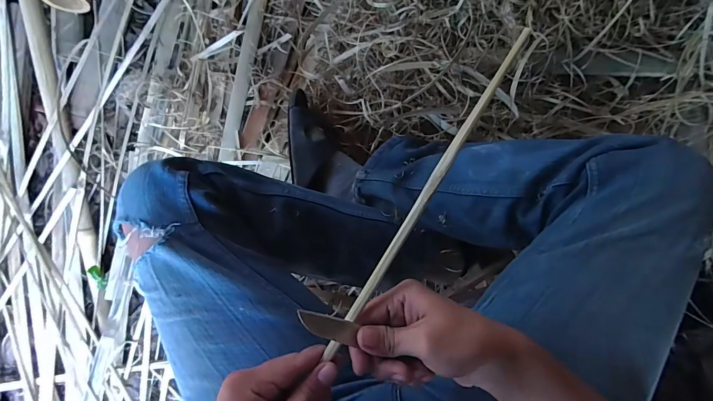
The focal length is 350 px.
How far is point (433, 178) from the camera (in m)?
0.275
